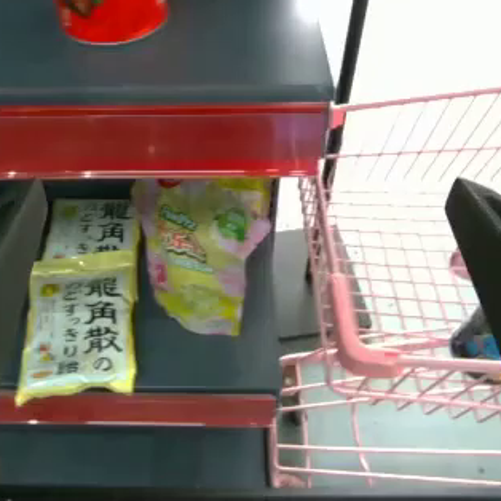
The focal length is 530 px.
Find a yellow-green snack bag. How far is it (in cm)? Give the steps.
Location: (83, 287)
Edges: (27, 327), (131, 329)
Apparent span = sqrt((131 - 27)**2 + (329 - 327)**2) = 104 px
Real span ~ 11.6 cm
Depth = focal length * real span / apparent span = 530 * 11.6 / 104 = 59.1 cm
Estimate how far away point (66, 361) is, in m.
0.551
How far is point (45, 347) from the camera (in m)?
0.564
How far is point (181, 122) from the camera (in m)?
0.267
